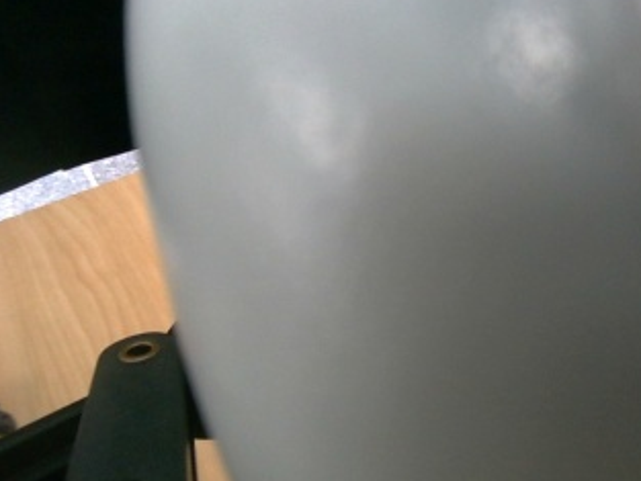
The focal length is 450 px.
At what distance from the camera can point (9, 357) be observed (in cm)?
38.0

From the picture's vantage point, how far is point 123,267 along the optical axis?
1.443 feet

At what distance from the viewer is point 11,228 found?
1.575 feet

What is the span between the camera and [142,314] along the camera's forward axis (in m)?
0.40

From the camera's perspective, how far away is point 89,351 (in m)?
0.38

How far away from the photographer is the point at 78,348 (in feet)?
1.25

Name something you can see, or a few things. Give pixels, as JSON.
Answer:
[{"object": "bottle", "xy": [482, 250]}]

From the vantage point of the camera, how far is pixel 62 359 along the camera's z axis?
377 millimetres

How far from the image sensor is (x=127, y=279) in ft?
1.41
